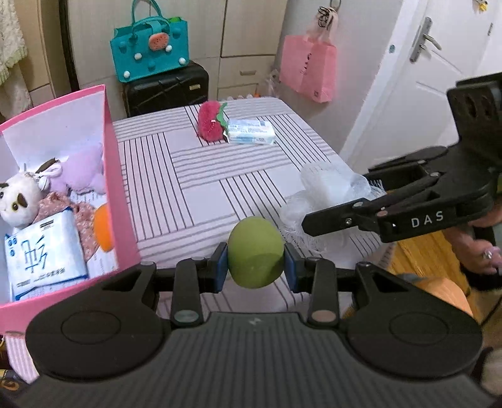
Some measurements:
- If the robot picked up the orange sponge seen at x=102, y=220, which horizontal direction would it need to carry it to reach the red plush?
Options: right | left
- right
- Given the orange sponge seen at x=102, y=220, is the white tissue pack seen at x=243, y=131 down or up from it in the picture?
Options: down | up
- up
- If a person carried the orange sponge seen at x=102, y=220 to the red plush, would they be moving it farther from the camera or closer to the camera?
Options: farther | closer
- farther
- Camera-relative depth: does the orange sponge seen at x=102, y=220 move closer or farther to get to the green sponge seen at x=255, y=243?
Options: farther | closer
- closer
